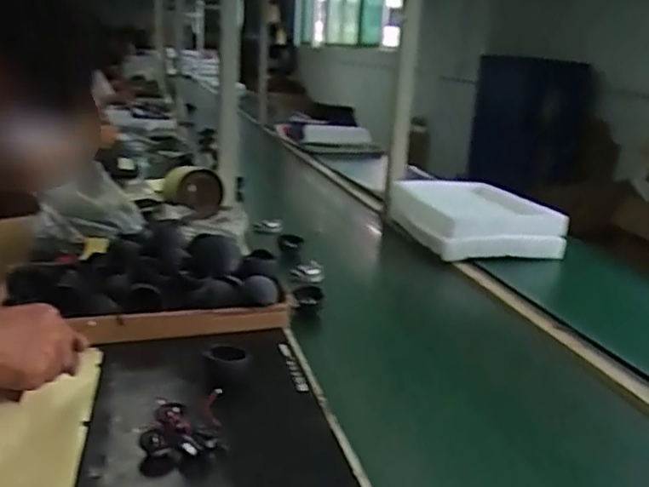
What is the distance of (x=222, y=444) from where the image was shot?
27.03 inches

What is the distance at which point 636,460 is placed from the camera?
776 millimetres

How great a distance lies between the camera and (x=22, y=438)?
0.69 metres

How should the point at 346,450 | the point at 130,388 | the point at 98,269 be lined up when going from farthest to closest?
1. the point at 98,269
2. the point at 130,388
3. the point at 346,450

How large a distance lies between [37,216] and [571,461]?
3.830 ft

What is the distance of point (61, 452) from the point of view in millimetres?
664

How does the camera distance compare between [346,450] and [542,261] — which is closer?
[346,450]

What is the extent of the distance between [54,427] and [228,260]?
15.64 inches

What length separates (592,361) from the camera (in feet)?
3.20

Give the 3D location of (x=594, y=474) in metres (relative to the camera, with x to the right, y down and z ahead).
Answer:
(0.363, 0.311, 0.841)

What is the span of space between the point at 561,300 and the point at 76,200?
114.2cm

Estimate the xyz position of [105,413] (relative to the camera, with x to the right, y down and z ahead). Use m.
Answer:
(-0.259, 0.201, 0.738)

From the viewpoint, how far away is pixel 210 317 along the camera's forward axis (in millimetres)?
959

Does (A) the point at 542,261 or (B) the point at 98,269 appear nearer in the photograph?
(B) the point at 98,269

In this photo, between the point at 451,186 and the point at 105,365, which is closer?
the point at 105,365

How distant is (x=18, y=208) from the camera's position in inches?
57.21

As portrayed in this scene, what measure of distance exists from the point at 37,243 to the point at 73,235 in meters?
0.10

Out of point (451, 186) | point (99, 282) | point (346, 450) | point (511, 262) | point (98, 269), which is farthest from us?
point (451, 186)

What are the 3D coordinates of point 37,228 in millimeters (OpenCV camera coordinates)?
(-637, -33, 1389)

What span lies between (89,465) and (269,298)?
1.336ft

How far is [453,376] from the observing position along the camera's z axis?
3.929 ft

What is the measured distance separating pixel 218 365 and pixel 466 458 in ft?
1.78

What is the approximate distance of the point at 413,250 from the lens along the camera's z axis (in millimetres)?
1487
